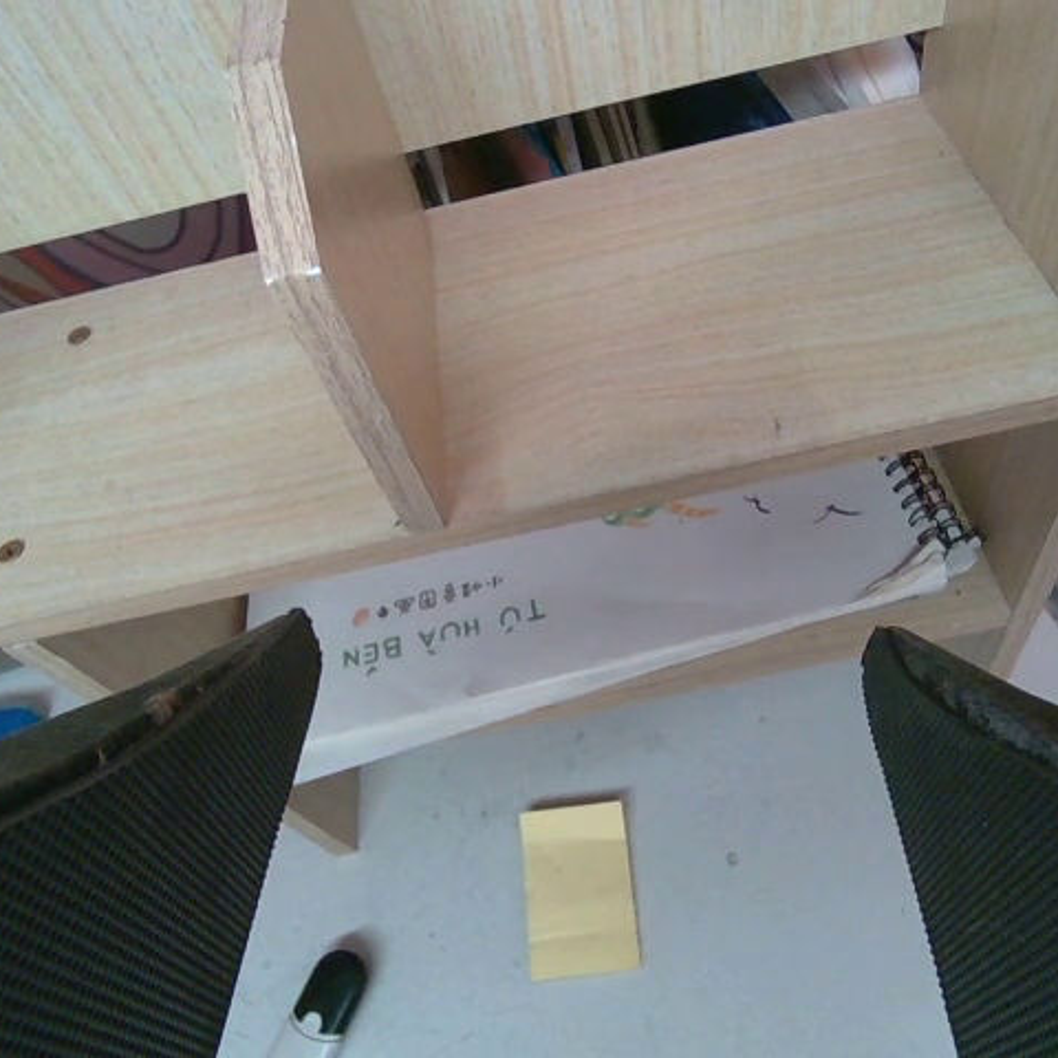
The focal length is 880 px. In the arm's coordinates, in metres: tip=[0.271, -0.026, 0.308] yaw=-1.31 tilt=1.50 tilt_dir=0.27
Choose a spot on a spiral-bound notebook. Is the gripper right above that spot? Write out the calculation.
Spiral-bound notebook: pixel (457, 640)
Where the gripper would land: (714, 963)
Gap right in the picture ≈ -0.086 m
Gap up in the picture ≈ 0.097 m
Picture right, in the arm's axes = (cos(yaw), sin(yaw)) = (cos(-1.31), sin(-1.31)) = (0.258, -0.966)
Picture up, in the arm's axes = (-sin(yaw), cos(yaw)) = (0.966, 0.258)
Move = gap right · picture right + gap up · picture up = -0.086 · (0.258, -0.966) + 0.097 · (0.966, 0.258) = (0.072, 0.108) m
Target = tip + move = (0.271, -0.026) + (0.072, 0.108) = (0.343, 0.082) m
Distance to move = √(0.072² + 0.108²) = 0.130 m
Lined up (within 0.02 m)? 0.130 ≥ 0.02, so no
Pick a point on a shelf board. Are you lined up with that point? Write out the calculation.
Shelf board: pixel (801, 292)
Where the gripper would land: (714, 963)
Gap right in the picture ≈ 0.053 m
Gap up in the picture ≈ 0.142 m
Picture right, in the arm's axes = (cos(yaw), sin(yaw)) = (cos(-1.31), sin(-1.31)) = (0.258, -0.966)
Picture up, in the arm's axes = (-sin(yaw), cos(yaw)) = (0.966, 0.258)
Move = gap right · picture right + gap up · picture up = 0.053 · (0.258, -0.966) + 0.142 · (0.966, 0.258) = (0.151, -0.015) m
Target = tip + move = (0.271, -0.026) + (0.151, -0.015) = (0.422, -0.041) m
Distance to move = √(0.151² + (-0.015)²) = 0.152 m
Lined up (within 0.02 m)? 0.152 ≥ 0.02, so no
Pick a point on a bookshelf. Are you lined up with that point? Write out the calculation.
Bookshelf: pixel (957, 270)
Where the gripper would land: (714, 963)
Gap right in the picture ≈ 0.099 m
Gap up in the picture ≈ 0.143 m
Picture right, in the arm's axes = (cos(yaw), sin(yaw)) = (cos(-1.31), sin(-1.31)) = (0.258, -0.966)
Picture up, in the arm's axes = (-sin(yaw), cos(yaw)) = (0.966, 0.258)
Move = gap right · picture right + gap up · picture up = 0.099 · (0.258, -0.966) + 0.143 · (0.966, 0.258) = (0.164, -0.059) m
Target = tip + move = (0.271, -0.026) + (0.164, -0.059) = (0.435, -0.085) m
Distance to move = √(0.164² + (-0.059)²) = 0.174 m
Lined up (within 0.02 m)? 0.174 ≥ 0.02, so no
